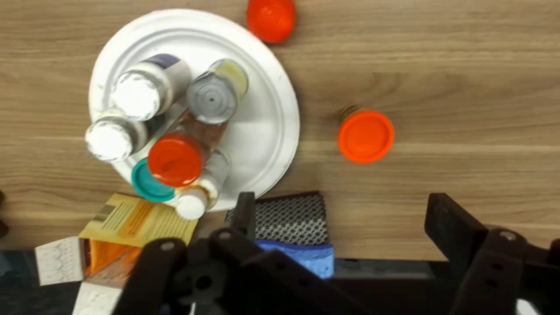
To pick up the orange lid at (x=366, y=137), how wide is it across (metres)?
~0.054 m
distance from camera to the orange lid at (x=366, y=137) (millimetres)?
~302 mm
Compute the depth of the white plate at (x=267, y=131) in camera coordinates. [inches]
~14.0 in
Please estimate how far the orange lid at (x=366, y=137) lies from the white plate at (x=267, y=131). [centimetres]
~11.0 cm
